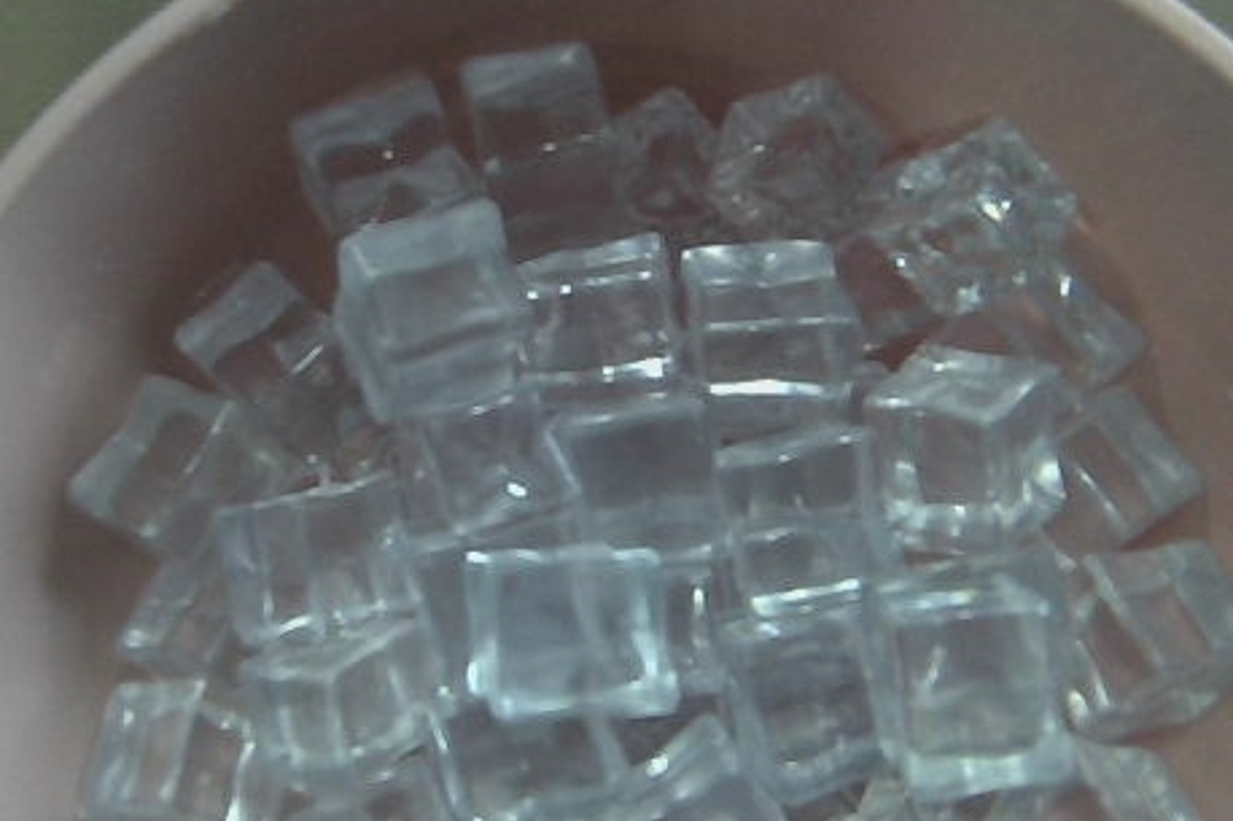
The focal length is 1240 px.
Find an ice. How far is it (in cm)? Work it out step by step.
Location: (1164, 631)
Edges: (1154, 551), (1180, 722)
Size in the image = √((1180 − 1154)² + (722 − 551)²) = 173 px
True size ≈ 2.6 cm
Depth = focal length × true size ÷ size in the image = 1240 × 2.6 ÷ 173 = 18.6 cm
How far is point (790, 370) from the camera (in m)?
0.183
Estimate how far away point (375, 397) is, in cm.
17.3
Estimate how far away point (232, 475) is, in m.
0.192
